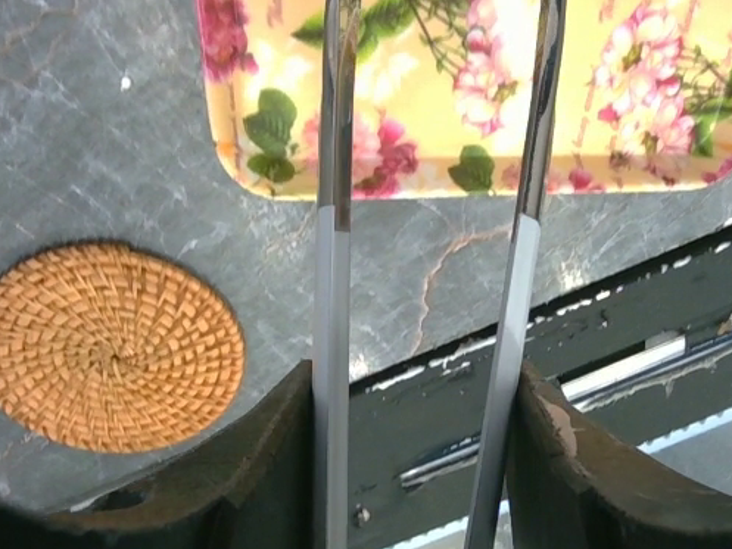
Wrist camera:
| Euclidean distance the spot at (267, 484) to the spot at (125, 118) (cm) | 18.7 |
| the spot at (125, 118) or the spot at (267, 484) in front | spot at (267, 484) |
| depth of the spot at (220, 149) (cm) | 22.4 |
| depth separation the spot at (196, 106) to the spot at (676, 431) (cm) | 11.8 |
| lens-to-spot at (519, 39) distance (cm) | 23.0 |
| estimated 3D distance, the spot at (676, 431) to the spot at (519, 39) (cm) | 24.9 |
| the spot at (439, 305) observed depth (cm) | 29.1 |
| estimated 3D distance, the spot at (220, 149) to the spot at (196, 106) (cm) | 2.2 |
